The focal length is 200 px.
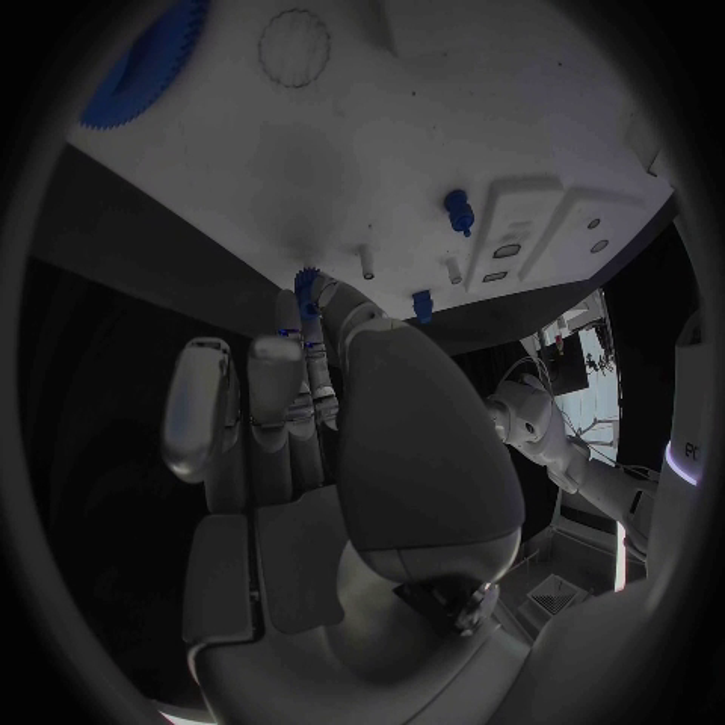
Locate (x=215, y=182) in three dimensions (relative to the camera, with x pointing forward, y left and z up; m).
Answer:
(0.065, 0.065, 0.066)

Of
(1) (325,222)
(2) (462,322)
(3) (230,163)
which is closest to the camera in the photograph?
(3) (230,163)

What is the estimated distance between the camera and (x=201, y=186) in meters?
0.064

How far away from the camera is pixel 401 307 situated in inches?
9.00

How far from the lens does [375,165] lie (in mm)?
77

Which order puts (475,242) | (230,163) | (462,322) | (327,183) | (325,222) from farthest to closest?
(462,322)
(475,242)
(325,222)
(327,183)
(230,163)

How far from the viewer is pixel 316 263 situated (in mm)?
137

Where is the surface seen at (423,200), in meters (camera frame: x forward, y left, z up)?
(0.097, -0.037, 0.073)

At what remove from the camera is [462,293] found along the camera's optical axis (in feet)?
0.683

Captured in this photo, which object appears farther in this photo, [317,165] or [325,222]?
[325,222]

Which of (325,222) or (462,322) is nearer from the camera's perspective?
(325,222)

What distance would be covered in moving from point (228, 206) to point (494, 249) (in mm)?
177

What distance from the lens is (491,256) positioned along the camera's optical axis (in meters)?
0.132

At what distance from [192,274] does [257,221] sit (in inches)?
2.89

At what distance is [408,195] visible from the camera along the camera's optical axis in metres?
0.094

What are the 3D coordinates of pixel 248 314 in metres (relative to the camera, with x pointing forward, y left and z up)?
(0.198, 0.117, 0.040)

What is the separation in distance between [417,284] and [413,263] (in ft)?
0.111

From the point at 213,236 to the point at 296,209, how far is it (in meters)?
0.053

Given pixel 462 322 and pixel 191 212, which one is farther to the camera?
pixel 462 322

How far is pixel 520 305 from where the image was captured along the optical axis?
10.29 inches

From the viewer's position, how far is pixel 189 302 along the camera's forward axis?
147mm

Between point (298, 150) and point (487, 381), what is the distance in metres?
1.245

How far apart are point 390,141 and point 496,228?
0.088 meters
